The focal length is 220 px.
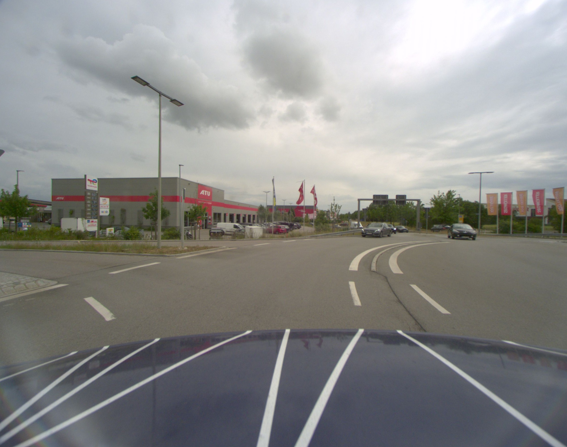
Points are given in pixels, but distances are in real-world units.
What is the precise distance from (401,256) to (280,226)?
2987 cm

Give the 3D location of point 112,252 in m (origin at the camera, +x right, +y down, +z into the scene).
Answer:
(-8.52, 1.46, 11.06)

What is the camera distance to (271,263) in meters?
8.34

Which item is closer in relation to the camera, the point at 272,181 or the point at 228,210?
the point at 272,181

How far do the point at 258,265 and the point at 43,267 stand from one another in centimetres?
794

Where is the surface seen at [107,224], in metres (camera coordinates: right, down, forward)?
(-30.80, 0.10, 38.72)

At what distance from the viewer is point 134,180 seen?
37.5 metres

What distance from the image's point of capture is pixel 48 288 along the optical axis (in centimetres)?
554

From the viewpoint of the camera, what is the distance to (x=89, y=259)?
386 inches

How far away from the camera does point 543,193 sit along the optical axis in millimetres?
33221

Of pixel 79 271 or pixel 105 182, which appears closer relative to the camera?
pixel 79 271

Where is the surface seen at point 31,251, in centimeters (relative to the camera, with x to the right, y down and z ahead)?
(-1416, 159, 1256)

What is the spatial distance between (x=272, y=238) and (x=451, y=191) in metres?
52.7

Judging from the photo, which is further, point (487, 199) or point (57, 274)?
point (487, 199)

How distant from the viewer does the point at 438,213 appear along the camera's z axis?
203 feet

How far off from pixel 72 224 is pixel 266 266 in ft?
104

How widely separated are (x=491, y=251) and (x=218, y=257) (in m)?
14.7

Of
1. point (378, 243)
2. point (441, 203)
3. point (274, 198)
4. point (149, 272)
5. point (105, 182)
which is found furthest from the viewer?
point (441, 203)

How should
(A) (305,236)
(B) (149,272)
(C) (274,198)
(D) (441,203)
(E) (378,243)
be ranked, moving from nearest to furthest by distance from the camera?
(B) (149,272), (E) (378,243), (A) (305,236), (C) (274,198), (D) (441,203)

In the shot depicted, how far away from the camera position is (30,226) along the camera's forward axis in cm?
2137

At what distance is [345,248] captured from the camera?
12.9 m

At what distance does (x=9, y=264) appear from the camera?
29.3 feet

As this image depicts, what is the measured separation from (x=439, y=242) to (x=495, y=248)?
4.04m
